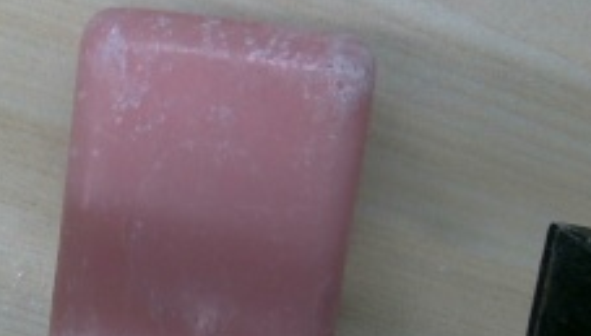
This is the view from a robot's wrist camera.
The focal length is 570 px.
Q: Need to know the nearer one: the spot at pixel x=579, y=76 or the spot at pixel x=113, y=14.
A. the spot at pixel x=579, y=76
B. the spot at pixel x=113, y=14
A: B
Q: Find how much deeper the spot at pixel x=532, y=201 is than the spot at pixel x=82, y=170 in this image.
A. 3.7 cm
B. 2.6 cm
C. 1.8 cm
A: A
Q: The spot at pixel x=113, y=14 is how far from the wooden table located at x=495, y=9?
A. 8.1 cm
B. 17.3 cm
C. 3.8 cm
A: A
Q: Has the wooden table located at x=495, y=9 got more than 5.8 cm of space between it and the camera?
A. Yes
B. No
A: A
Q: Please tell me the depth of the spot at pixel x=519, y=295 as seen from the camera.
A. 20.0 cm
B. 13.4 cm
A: B
